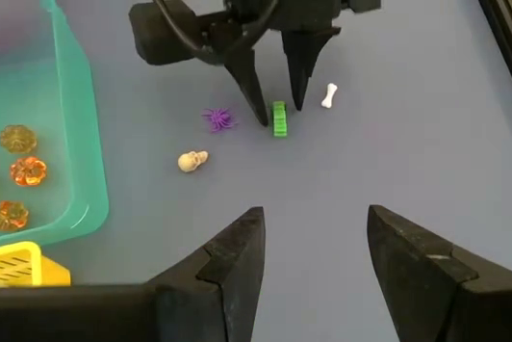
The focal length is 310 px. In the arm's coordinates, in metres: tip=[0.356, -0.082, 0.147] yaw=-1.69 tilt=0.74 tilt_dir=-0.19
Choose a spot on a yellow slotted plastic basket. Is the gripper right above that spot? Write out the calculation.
Yellow slotted plastic basket: at (12, 264)
Where the gripper would land: (283, 267)
Gap right in the image: about -0.177 m
Gap up in the image: about -0.004 m
Image right, in the arm's axes = (cos(yaw), sin(yaw)) = (cos(-1.69), sin(-1.69)) = (-0.119, -0.993)
Image up, in the arm's axes = (-sin(yaw), cos(yaw)) = (0.993, -0.119)
Move = gap right * image right + gap up * image up = -0.177 * (-0.119, -0.993) + (-0.004) * (0.993, -0.119) = (0.017, 0.176) m
Target = tip + move = (0.356, -0.082) + (0.017, 0.176) = (0.373, 0.094) m
Length of the move = sqrt(0.017^2 + 0.176^2) = 0.177 m
Lined up (within 0.02 m)? 0.177 >= 0.02, so no
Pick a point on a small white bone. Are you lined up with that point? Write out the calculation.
Small white bone: at (331, 88)
Where the gripper would land: (283, 267)
Gap right in the image: about 0.042 m
Gap up in the image: about 0.161 m
Image right, in the arm's axes = (cos(yaw), sin(yaw)) = (cos(-1.69), sin(-1.69)) = (-0.119, -0.993)
Image up, in the arm's axes = (-sin(yaw), cos(yaw)) = (0.993, -0.119)
Move = gap right * image right + gap up * image up = 0.042 * (-0.119, -0.993) + 0.161 * (0.993, -0.119) = (0.155, -0.061) m
Target = tip + move = (0.356, -0.082) + (0.155, -0.061) = (0.511, -0.143) m
Length of the move = sqrt(0.155^2 + (-0.061)^2) = 0.167 m
Lined up (within 0.02 m)? 0.167 >= 0.02, so no
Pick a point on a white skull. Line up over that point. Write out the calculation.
White skull: at (191, 160)
Where the gripper would land: (283, 267)
Gap right in the image: about -0.078 m
Gap up in the image: about 0.082 m
Image right, in the arm's axes = (cos(yaw), sin(yaw)) = (cos(-1.69), sin(-1.69)) = (-0.119, -0.993)
Image up, in the arm's axes = (-sin(yaw), cos(yaw)) = (0.993, -0.119)
Move = gap right * image right + gap up * image up = -0.078 * (-0.119, -0.993) + 0.082 * (0.993, -0.119) = (0.091, 0.068) m
Target = tip + move = (0.356, -0.082) + (0.091, 0.068) = (0.447, -0.014) m
Length of the move = sqrt(0.091^2 + 0.068^2) = 0.114 m
Lined up to begin with (within 0.02 m)? 0.114 >= 0.02, so no
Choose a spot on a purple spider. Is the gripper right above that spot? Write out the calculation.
Purple spider: at (218, 116)
Where the gripper would land: (283, 267)
Gap right in the image: about -0.060 m
Gap up in the image: about 0.130 m
Image right, in the arm's axes = (cos(yaw), sin(yaw)) = (cos(-1.69), sin(-1.69)) = (-0.119, -0.993)
Image up, in the arm's axes = (-sin(yaw), cos(yaw)) = (0.993, -0.119)
Move = gap right * image right + gap up * image up = -0.060 * (-0.119, -0.993) + 0.130 * (0.993, -0.119) = (0.136, 0.044) m
Target = tip + move = (0.356, -0.082) + (0.136, 0.044) = (0.492, -0.038) m
Length of the move = sqrt(0.136^2 + 0.044^2) = 0.143 m
Lined up (within 0.02 m)? 0.143 >= 0.02, so no
